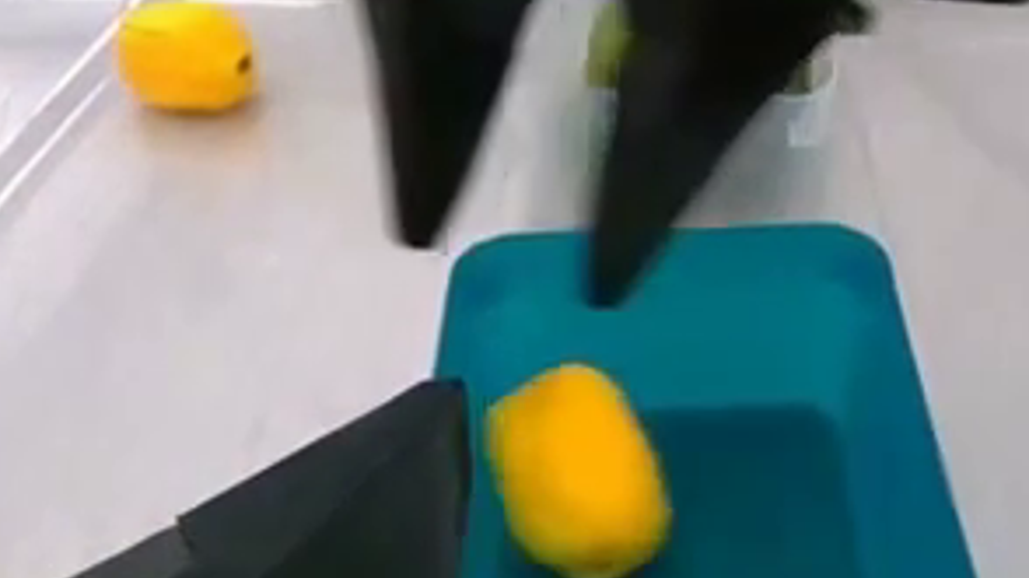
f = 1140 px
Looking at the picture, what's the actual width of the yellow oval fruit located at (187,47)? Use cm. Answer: 5.9 centimetres
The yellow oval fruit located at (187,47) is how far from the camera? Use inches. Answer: 20.0 inches
